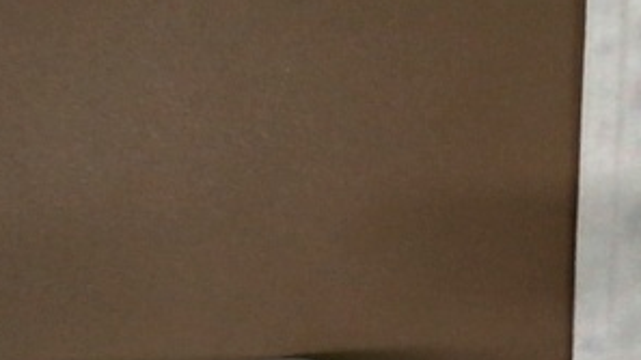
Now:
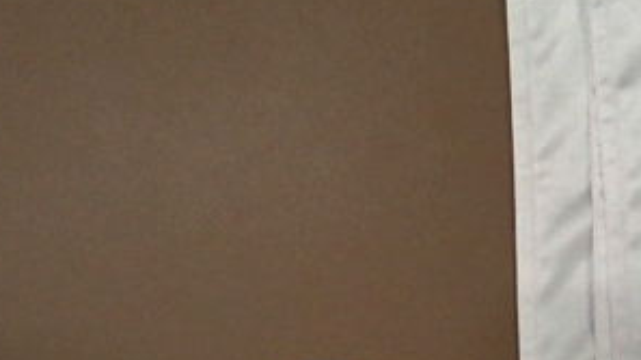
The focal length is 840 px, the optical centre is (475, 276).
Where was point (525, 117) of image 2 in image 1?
out of view
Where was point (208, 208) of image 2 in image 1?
out of view
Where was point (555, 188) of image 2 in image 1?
out of view
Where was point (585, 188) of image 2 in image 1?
out of view
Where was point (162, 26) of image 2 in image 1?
out of view
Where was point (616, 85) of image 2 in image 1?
out of view
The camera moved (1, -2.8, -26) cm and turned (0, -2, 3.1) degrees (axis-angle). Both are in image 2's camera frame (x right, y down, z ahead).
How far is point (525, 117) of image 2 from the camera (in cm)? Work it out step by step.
Same point in image 1: out of view, so can't triangulate
Depth ≈ 47.1 cm
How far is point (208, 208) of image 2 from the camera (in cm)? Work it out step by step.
Same point in image 1: out of view, so can't triangulate
Depth ≈ 48.2 cm
